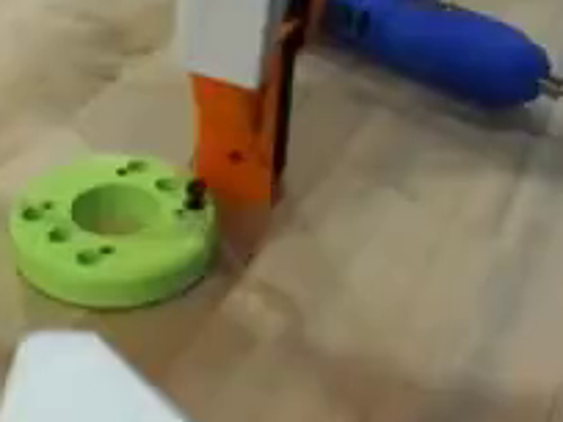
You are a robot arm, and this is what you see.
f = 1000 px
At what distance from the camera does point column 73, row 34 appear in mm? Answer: 605 mm
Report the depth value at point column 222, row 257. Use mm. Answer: 445 mm
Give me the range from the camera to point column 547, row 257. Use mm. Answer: 463 mm
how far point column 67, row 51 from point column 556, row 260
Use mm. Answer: 305 mm
